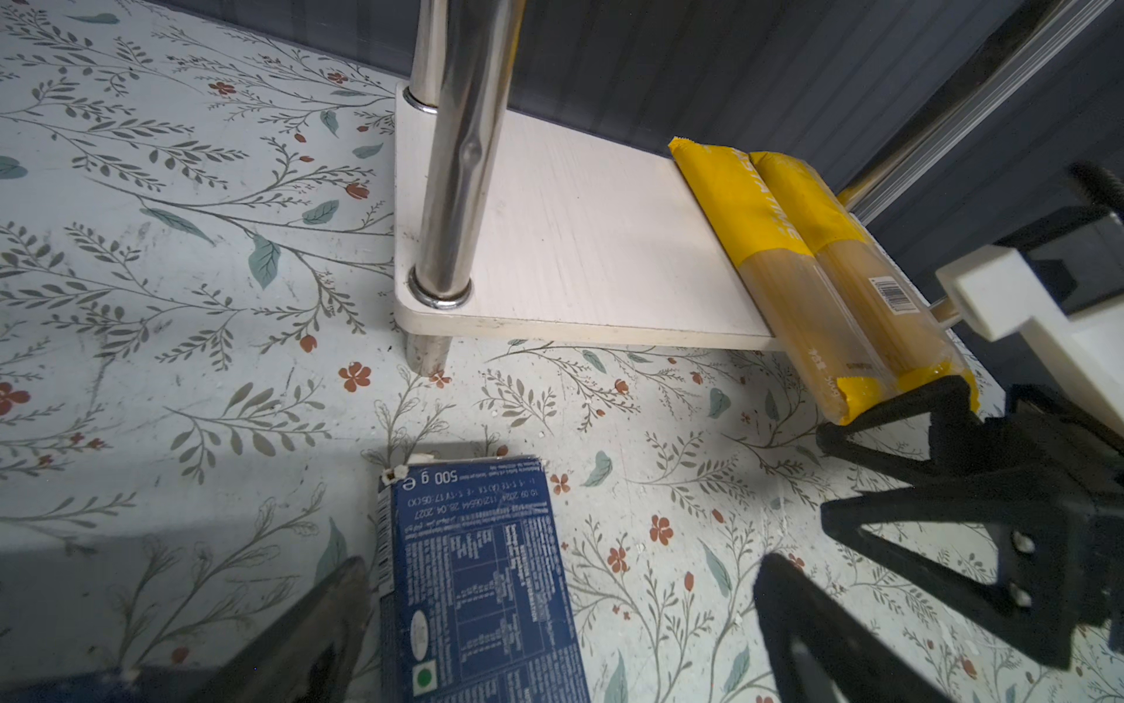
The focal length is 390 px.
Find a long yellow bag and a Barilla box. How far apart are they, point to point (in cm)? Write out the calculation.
Long yellow bag: at (840, 369), depth: about 24.4 cm
Barilla box: at (477, 616), depth: about 15.3 cm
Gap in the image plane: about 22.3 cm
Depth gap = 24.4 - 15.3 = 9.1 cm
Straight-line distance = sqrt(gap in the image plane^2 + depth gap^2) = sqrt(22.3^2 + 9.1^2) = 24.1 cm
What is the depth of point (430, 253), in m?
0.171
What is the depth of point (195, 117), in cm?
27.1
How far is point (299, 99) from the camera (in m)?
0.323
